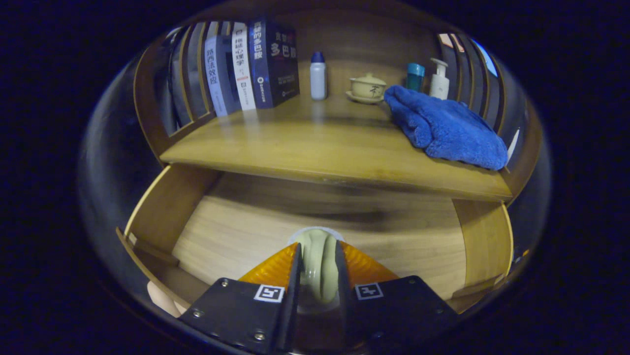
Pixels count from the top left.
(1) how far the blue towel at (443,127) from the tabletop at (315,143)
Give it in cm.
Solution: ~13.5 centimeters
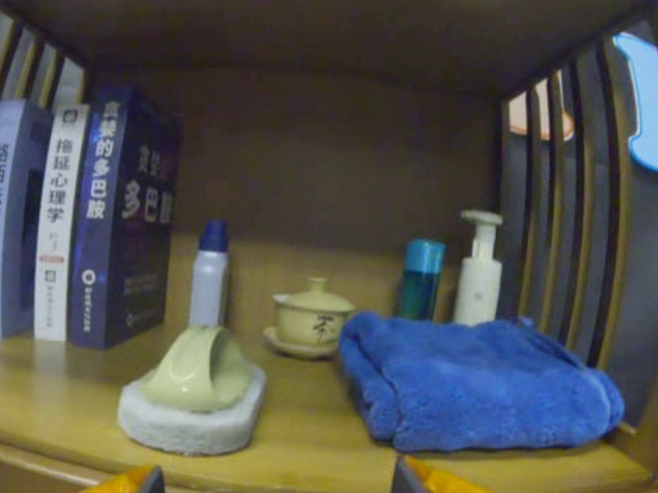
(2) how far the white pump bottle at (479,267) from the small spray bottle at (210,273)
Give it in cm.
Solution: ~27.0 centimeters
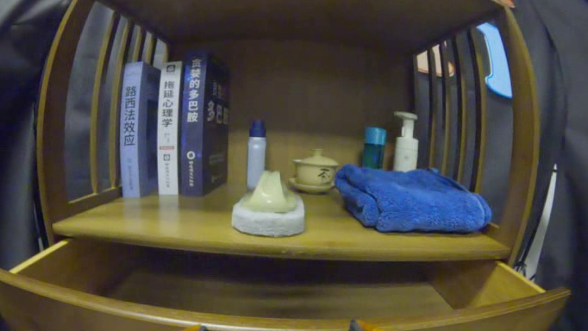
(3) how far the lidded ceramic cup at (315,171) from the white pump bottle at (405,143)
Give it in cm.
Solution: ~18.6 centimeters
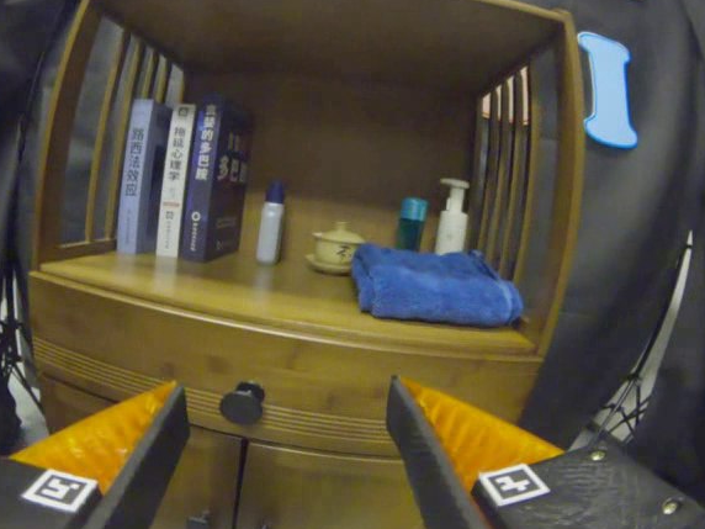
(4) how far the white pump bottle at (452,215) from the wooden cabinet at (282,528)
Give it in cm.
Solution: ~55.0 centimeters
